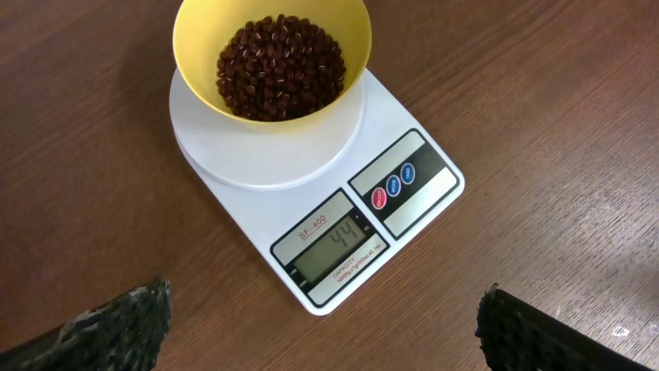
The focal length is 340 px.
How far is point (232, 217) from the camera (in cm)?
26.0
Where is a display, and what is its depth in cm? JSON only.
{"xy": [337, 242], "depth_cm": 23.9}
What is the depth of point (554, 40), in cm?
29.9
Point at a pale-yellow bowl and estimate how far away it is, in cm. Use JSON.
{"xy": [209, 19], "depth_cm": 22.0}
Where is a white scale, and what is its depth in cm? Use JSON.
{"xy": [331, 191], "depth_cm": 24.3}
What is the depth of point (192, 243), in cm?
25.5
